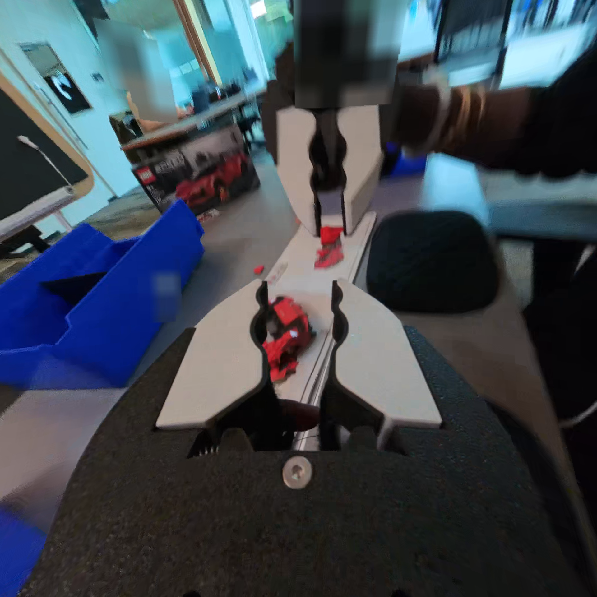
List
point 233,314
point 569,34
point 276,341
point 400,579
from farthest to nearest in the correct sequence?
point 569,34
point 276,341
point 233,314
point 400,579

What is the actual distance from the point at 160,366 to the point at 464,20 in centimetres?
290.9

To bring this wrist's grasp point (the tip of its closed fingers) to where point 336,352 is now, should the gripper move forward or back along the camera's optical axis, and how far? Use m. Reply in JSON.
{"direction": "back", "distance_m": 0.061}

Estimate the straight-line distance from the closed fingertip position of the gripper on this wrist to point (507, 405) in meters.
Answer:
0.174

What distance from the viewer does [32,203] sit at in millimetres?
398

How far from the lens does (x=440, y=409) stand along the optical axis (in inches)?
2.56

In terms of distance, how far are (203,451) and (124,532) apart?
2.0 centimetres

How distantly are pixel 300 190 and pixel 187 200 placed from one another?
570 mm

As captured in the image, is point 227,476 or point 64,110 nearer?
point 227,476

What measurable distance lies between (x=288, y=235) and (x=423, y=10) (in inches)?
118.02

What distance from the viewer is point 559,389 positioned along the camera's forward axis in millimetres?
182

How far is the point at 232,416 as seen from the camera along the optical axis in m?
0.066

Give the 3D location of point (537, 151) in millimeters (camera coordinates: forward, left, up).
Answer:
(271, -259, 159)

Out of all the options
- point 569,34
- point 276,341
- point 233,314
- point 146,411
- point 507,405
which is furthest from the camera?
point 569,34

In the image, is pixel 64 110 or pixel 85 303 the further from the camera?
pixel 64 110

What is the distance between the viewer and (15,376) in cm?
28.6

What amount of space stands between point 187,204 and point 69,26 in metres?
5.793

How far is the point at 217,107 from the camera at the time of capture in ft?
8.261

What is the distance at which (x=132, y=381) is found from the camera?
29.9cm

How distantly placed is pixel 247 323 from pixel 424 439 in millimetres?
66

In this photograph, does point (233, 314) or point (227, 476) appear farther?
point (233, 314)

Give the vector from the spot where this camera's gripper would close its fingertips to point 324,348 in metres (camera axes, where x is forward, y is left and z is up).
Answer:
(0.109, -0.027, -0.059)

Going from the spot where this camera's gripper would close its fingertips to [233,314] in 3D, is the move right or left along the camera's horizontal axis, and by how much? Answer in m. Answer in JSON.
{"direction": "left", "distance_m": 0.025}

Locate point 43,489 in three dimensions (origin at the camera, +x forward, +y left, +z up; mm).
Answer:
(233, 238, -178)

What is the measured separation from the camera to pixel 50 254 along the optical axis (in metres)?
0.399

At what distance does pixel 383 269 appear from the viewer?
0.939ft

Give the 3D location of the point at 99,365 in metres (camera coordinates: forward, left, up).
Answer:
(0.265, 0.210, -0.071)
